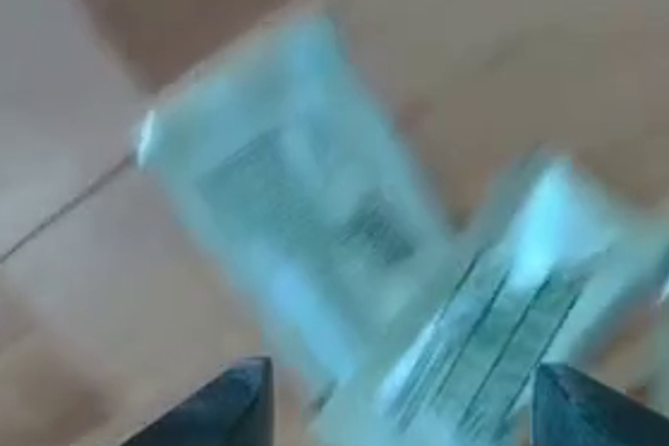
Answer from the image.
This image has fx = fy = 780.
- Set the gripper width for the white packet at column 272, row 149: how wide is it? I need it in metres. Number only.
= 0.036
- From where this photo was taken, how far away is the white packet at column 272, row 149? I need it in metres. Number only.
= 0.124
